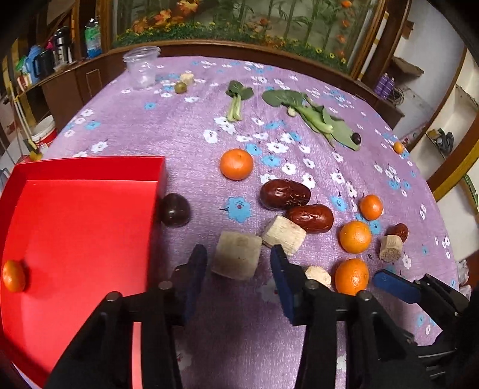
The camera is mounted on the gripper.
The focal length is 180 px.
Prompt: Locate the tangerine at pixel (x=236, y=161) in 3D relative to the camera. Output x, y, z in centimeters, where the axes are x right, y down, z forward.
Response: -0.2, -3.9, 17.5

Prompt: Relative to the camera, where is the dark date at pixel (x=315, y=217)? Axes are x right, y down, z forward; units are centimeters.
Response: 6.8, 1.5, 15.3

